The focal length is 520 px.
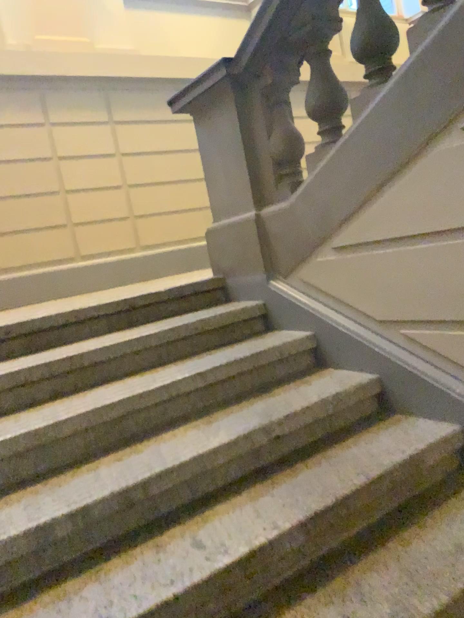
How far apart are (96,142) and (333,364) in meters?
3.60

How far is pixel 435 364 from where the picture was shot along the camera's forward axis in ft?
6.02

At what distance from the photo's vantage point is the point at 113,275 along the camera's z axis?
15.8 ft

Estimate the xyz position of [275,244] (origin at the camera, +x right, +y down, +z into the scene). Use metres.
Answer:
(0.21, -0.28, 2.46)

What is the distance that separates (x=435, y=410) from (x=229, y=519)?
853 millimetres

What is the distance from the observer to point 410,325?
6.25ft

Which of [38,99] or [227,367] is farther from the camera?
[38,99]

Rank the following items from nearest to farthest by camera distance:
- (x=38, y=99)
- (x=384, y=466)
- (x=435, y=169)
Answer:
(x=384, y=466) < (x=435, y=169) < (x=38, y=99)

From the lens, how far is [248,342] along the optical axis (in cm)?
230

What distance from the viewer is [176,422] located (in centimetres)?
191

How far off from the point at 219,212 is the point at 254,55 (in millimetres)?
783

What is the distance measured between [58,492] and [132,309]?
4.05 feet

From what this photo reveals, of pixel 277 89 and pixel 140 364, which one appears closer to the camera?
pixel 140 364

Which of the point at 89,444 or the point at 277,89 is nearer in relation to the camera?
the point at 89,444

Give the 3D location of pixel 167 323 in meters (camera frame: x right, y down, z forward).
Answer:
(-0.30, 0.10, 2.39)

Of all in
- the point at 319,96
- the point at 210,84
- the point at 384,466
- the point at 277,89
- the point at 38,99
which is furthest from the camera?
the point at 38,99

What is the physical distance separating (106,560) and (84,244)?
12.6 ft

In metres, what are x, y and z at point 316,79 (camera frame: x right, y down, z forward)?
(0.36, -0.93, 2.15)

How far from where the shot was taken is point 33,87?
4.57 metres

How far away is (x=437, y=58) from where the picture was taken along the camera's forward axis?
1.60m

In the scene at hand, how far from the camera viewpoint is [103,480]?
149 centimetres

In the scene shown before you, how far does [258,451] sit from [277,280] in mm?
977

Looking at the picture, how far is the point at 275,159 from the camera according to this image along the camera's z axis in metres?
2.43
